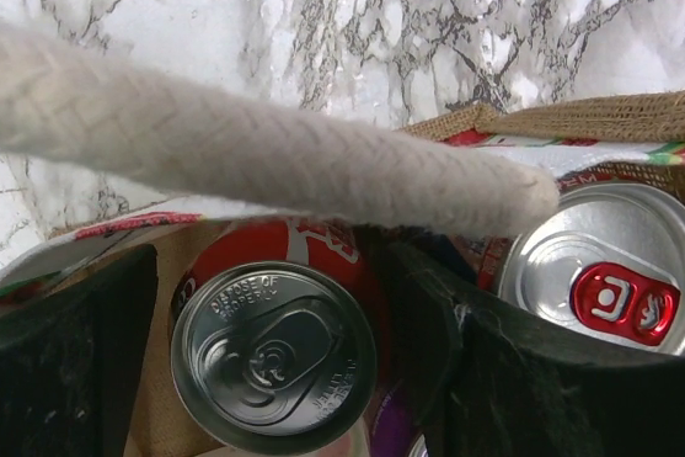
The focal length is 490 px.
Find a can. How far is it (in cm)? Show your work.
Pixel: (276, 362)
Edge pixels: (172, 336), (373, 336)
Size in pixels = 373 - 172 = 201 px
Real size ≈ 4.8 cm
Depth = focal length * real size / size in pixels = 490 * 4.8 / 201 = 11.7 cm
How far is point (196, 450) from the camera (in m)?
0.247
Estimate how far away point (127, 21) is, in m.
0.230
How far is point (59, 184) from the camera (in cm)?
23.7
